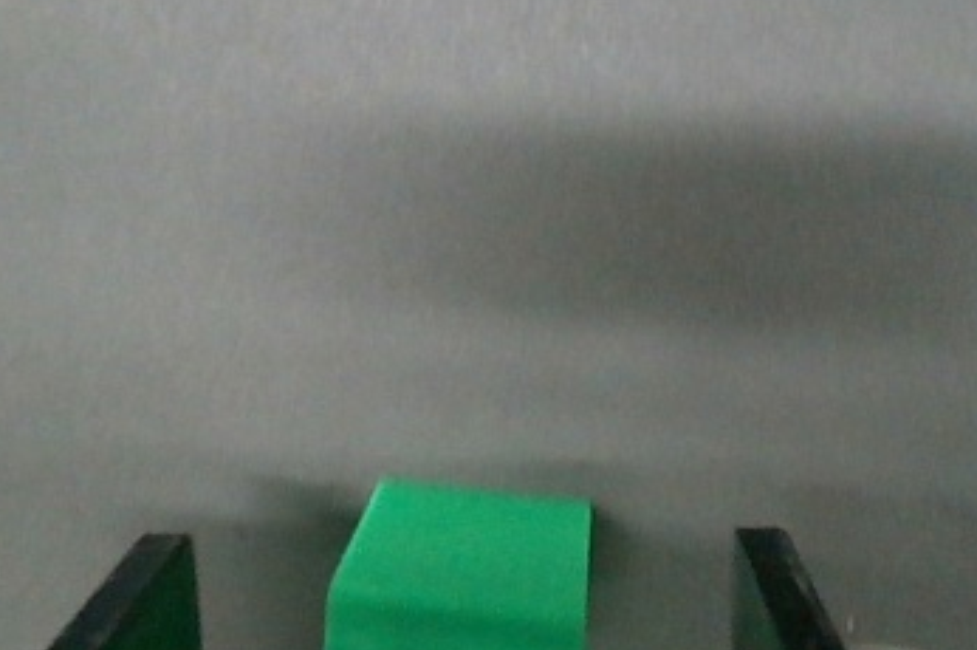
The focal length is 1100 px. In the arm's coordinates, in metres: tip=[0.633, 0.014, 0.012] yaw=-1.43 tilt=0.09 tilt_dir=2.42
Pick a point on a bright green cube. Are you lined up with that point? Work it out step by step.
Bright green cube: at (456, 600)
Going straight down, the gripper lands at: (468, 618)
Gap right in the image: about 0.002 m
Gap up in the image: about 0.013 m
Image right, in the arm's axes = (cos(yaw), sin(yaw)) = (cos(-1.43), sin(-1.43)) = (0.140, -0.990)
Image up, in the arm's axes = (-sin(yaw), cos(yaw)) = (0.990, 0.140)
Move = gap right * image right + gap up * image up = 0.002 * (0.140, -0.990) + 0.013 * (0.990, 0.140) = (0.013, 0.000) m
Target = tip + move = (0.633, 0.014) + (0.013, 0.000) = (0.646, 0.014) m
Length of the move = sqrt(0.013^2 + 0.000^2) = 0.013 m
Lined up (within 0.02 m)? 0.013 < 0.02, so yes
